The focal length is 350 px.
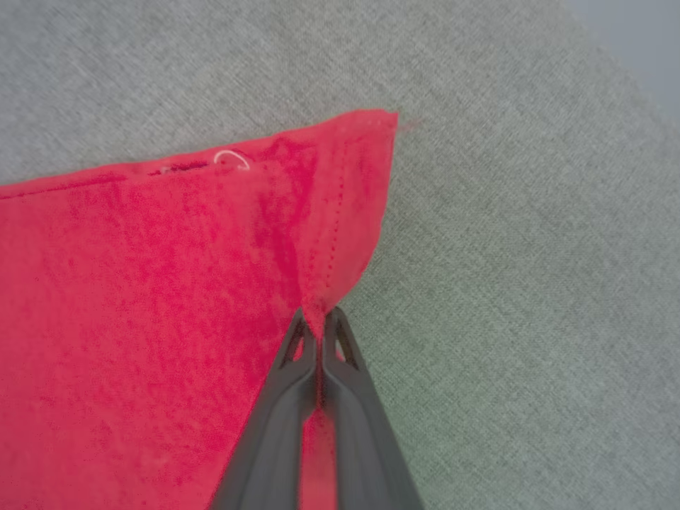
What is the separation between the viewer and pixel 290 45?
130 mm

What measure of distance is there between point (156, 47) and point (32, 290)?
9.8cm

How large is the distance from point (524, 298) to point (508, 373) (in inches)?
1.21

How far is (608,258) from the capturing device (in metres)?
0.152

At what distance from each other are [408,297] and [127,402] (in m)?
0.110

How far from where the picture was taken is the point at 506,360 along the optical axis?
14.4 cm

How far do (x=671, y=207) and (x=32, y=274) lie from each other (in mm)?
258

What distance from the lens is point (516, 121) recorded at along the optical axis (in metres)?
0.145

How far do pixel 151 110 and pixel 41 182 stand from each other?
0.049m

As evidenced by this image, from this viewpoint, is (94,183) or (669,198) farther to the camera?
(669,198)

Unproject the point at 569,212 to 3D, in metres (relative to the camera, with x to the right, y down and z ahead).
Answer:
(0.094, -0.018, 0.148)

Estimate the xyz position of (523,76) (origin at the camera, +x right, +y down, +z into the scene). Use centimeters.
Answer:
(7.5, -7.3, 14.6)

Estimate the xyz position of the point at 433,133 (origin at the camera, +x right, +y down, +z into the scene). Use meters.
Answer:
(0.036, -0.047, 0.138)

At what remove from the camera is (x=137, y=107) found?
12.3 cm

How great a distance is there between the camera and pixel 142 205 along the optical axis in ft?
0.372

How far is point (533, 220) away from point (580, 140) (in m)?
0.041

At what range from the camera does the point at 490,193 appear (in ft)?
0.467

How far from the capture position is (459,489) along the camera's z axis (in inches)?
5.65

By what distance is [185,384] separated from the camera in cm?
11.5
